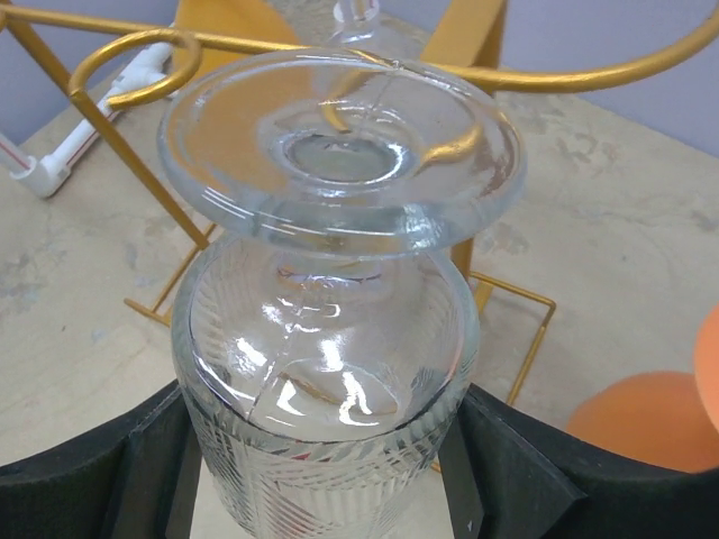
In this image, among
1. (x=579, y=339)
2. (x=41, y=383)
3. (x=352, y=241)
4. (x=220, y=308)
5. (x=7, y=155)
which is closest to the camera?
(x=352, y=241)

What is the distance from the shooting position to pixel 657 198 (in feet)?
1.50

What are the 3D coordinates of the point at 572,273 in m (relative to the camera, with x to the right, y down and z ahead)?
(0.185, 0.004, 0.436)

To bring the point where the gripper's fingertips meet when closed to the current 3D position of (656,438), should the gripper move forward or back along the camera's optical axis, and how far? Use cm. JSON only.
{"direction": "forward", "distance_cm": 7.4}

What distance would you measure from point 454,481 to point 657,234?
413 mm

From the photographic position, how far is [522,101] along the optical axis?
0.53m

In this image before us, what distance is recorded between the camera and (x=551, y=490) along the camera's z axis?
0.07m

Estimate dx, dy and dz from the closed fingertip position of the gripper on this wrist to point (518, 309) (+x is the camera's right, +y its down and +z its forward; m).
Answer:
(0.147, 0.006, 0.281)

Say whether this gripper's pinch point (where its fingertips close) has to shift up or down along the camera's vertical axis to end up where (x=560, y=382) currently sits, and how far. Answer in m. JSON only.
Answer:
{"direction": "down", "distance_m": 0.062}

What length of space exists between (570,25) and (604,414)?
39.1 centimetres

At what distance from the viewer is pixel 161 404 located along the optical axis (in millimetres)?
100

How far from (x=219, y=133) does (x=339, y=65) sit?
3.2cm

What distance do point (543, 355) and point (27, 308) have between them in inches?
20.47

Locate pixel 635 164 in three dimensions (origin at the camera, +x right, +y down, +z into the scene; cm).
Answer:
(26.1, -10.0, 47.8)

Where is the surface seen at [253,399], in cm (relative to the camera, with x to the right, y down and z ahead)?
(-1.9, 2.4, 8.7)

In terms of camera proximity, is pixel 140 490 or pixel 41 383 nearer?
pixel 140 490

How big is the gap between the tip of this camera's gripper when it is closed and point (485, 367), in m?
0.29

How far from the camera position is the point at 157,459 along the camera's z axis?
8.6cm

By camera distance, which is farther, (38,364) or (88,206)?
(88,206)

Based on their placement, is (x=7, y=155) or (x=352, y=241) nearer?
(x=352, y=241)

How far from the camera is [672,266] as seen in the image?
426 mm

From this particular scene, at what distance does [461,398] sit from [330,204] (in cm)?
5.0

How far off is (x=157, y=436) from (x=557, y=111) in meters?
0.53

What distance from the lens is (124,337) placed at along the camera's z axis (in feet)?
1.54

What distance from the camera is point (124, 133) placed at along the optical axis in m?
0.61

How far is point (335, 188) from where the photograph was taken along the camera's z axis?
0.07 meters

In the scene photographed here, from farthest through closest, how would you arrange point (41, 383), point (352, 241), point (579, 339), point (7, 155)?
point (7, 155) > point (41, 383) > point (579, 339) > point (352, 241)
